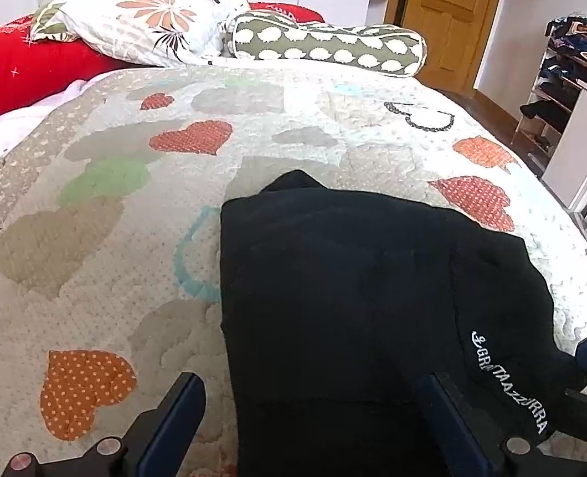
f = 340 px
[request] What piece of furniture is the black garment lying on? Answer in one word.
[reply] Bed
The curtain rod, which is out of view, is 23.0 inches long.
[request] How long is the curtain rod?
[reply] 23.0 inches
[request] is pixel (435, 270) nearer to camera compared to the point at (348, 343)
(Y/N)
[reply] N.
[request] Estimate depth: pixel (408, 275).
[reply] Around 6.4 inches.
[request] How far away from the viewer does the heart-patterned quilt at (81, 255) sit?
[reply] Around 8.5 inches.
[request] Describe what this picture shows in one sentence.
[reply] A folded black garment with white lettering lies on a bed with a heart-patterned cover, with pillows behind it and gripper fingers at the bottom edge.
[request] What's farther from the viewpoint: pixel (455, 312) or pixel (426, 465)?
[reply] Pixel (455, 312).
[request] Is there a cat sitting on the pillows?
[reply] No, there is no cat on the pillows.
